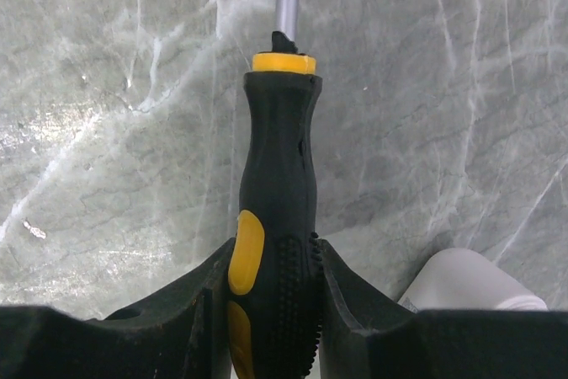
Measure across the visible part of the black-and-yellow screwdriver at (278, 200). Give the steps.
Real size ≈ 2.3 cm
Edge pixels: (240, 199), (315, 201)
Apparent size = sqrt((315 - 240)^2 + (201 - 199)^2) = 75 px
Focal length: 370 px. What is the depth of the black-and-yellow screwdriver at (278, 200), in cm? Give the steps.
Distance = focal length * real size / apparent size = 370 * 2.3 / 75 = 11.3 cm
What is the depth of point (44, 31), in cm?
11.1
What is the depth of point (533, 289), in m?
0.202
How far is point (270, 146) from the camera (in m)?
0.108
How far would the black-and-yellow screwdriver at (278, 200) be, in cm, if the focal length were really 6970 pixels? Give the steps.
Distance = focal length * real size / apparent size = 6970 * 2.3 / 75 = 213.7 cm
